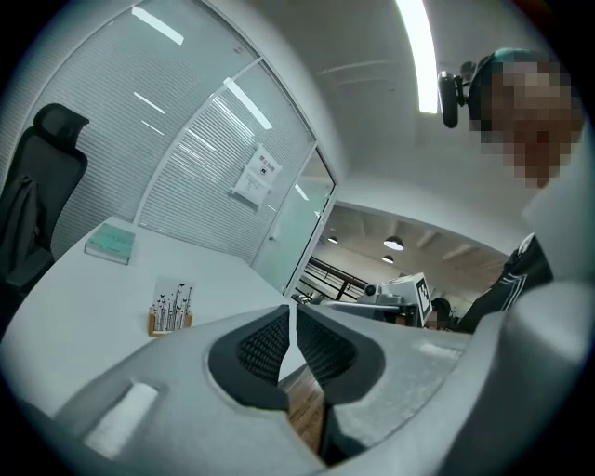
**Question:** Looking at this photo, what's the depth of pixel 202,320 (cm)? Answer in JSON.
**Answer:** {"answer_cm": 34.1}

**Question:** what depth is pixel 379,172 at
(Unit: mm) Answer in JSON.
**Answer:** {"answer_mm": 2205}

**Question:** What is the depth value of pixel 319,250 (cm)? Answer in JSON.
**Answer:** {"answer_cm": 615.7}

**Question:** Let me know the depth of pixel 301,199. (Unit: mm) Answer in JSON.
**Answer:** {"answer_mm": 1838}

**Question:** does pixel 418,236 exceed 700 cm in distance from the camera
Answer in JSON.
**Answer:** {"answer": false}

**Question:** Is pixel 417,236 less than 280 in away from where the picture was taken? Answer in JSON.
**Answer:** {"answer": true}

